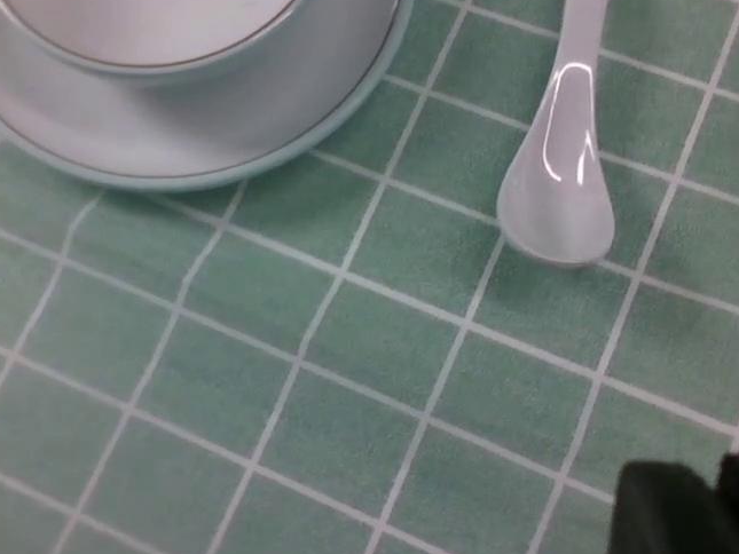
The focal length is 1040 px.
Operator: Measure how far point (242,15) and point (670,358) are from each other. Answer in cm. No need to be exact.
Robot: That's roughly 19 cm.
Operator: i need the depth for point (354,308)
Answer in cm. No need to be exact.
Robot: 37 cm or so.
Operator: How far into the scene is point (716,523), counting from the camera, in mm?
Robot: The depth is 97 mm.
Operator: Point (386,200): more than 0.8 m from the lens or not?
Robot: no
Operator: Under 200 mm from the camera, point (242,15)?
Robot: no
